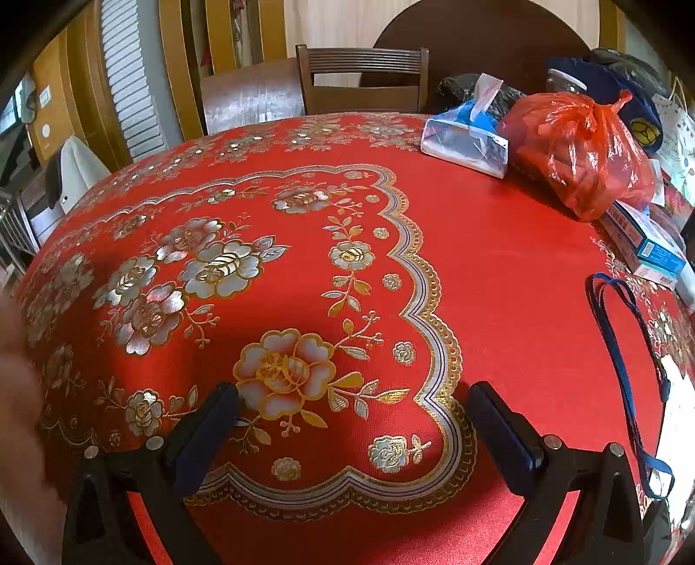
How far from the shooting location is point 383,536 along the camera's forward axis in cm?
7.7

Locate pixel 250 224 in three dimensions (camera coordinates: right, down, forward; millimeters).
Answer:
(-76, -64, 188)

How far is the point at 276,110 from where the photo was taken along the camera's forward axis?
0.653 m

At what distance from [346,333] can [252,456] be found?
0.243 feet

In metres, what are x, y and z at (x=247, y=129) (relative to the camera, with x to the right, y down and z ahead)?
(-0.178, -0.311, 0.364)

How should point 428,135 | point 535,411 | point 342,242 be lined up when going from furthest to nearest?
point 428,135 → point 342,242 → point 535,411

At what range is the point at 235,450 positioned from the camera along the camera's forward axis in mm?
97

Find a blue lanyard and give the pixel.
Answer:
(623, 382)

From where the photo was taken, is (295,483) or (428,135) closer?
(295,483)

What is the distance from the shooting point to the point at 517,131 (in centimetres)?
20.2

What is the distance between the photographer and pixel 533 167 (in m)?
0.206

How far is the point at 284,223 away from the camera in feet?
0.612

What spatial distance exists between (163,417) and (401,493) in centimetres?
11.7

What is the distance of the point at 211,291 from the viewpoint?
5.88 inches

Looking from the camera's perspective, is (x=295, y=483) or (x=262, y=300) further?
(x=262, y=300)

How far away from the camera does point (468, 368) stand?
0.120 m

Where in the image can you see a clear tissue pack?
(467, 139)

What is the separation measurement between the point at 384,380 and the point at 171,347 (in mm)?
118

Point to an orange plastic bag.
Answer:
(578, 148)

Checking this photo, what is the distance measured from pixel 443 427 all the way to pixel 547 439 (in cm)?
5.0
